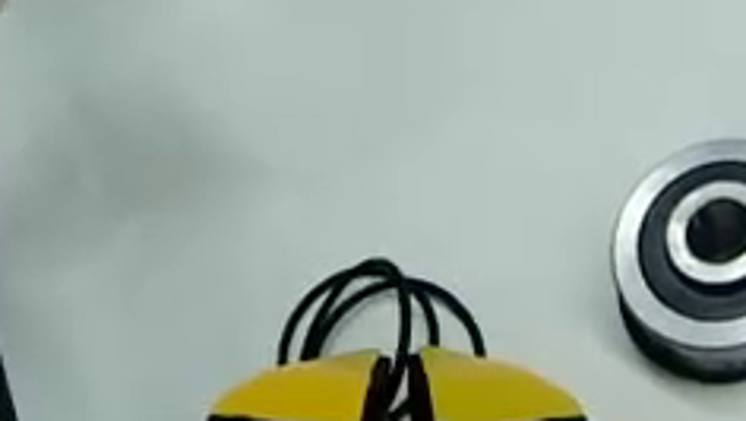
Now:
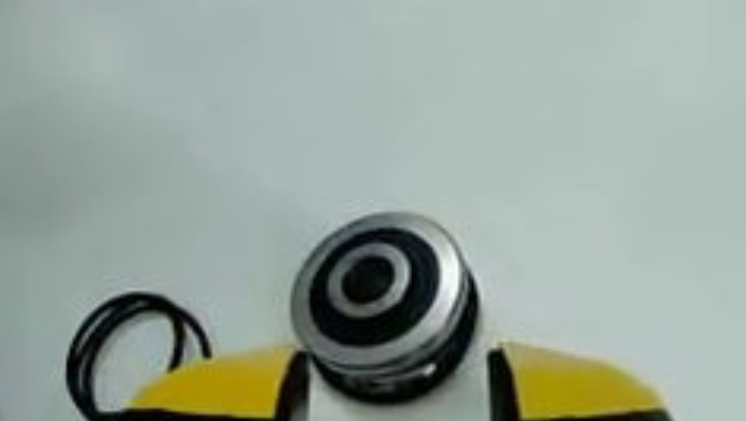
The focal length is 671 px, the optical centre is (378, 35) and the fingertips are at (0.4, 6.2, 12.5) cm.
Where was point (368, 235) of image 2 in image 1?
[704, 172]
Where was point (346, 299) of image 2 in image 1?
[690, 254]
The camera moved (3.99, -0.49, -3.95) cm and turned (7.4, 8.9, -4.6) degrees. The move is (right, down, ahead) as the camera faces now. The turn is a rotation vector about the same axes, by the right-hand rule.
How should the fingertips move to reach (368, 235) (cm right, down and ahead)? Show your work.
Match in image 1: (704, 172)
Lens distortion: too large to triangulate
Estimated depth ≈ 15.3 cm
Right of the camera = (x − centre x) × depth ÷ focal length = (368 − 378) × 15.3 ÷ 671 = -0.2 cm
Down from the camera = (y − centre y) × depth ÷ focal length = (235 − 35) × 15.3 ÷ 671 = 4.6 cm
From the fingertips = (right, down, depth) − fingertips = (-0.2, 4.6, 15.3) − (0.4, 6.2, 12.5) = (-0.6, -1.6, 2.8) cm
Between the fingers? no
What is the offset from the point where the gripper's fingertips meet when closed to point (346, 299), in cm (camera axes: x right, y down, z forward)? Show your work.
Match in image 1: (690, 254)
Lens distortion: too large to triangulate
Estimated depth ≈ 14.0 cm
Right of the camera ≈ -0.7 cm
Down from the camera ≈ 5.8 cm
From the fingertips = (right, down, depth) − fingertips = (-0.7, 5.8, 14.0) − (0.4, 6.2, 12.5) = (-1.1, -0.4, 1.5) cm
Between the fingers? maybe
